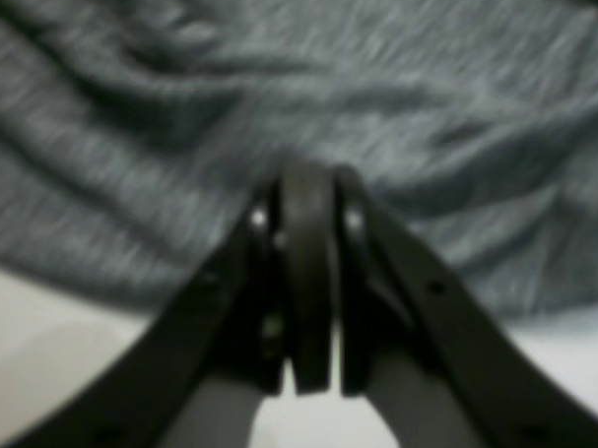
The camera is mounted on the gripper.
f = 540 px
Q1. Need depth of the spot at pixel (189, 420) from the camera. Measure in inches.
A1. It's about 2.5 inches away.

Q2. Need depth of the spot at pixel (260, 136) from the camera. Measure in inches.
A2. It's about 7.8 inches away.

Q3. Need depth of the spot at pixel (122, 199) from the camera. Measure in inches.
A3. It's about 8.2 inches away.

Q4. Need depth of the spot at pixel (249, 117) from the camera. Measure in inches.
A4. It's about 7.8 inches away.

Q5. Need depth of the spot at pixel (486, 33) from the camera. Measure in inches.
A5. It's about 9.3 inches away.

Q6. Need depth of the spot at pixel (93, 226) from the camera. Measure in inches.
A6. It's about 8.2 inches away.

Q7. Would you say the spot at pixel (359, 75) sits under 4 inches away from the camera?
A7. no

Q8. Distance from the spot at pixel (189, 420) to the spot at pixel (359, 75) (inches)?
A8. 7.2 inches or so.

